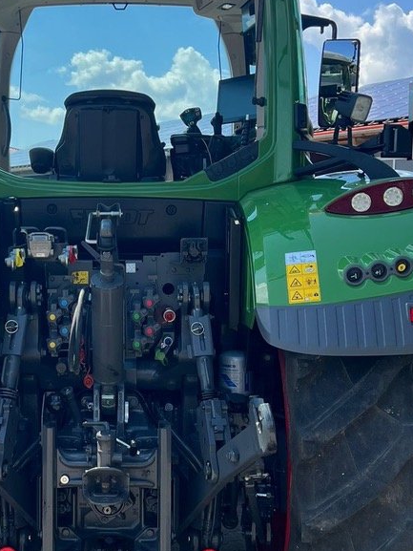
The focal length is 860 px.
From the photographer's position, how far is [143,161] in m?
3.81

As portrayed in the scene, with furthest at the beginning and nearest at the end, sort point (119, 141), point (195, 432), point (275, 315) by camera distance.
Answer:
point (119, 141) → point (195, 432) → point (275, 315)

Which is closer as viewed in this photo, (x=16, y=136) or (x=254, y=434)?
(x=254, y=434)

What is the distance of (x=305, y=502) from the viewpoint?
2.63 m

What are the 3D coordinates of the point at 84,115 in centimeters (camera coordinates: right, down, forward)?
(-53, -70, 375)

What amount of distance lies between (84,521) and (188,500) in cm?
37

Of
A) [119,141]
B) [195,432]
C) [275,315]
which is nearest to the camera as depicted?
[275,315]

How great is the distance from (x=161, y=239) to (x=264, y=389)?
73 cm

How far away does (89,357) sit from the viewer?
3.11 meters

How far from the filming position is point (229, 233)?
10.8ft

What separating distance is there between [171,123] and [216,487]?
1.78m

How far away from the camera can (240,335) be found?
3.39 metres

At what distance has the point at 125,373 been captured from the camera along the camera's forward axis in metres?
3.04

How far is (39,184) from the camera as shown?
3335 millimetres

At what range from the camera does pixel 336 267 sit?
267 cm

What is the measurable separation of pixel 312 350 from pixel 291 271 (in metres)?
0.26

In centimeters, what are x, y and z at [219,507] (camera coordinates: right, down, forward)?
(5, 85, 317)

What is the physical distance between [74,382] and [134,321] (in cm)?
37

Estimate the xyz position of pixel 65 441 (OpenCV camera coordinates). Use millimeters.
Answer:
(-490, 577, 2958)

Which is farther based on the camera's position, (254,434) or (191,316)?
(191,316)

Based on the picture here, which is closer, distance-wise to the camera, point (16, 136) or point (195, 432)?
point (195, 432)

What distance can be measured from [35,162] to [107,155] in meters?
0.42

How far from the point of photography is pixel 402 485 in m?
2.60
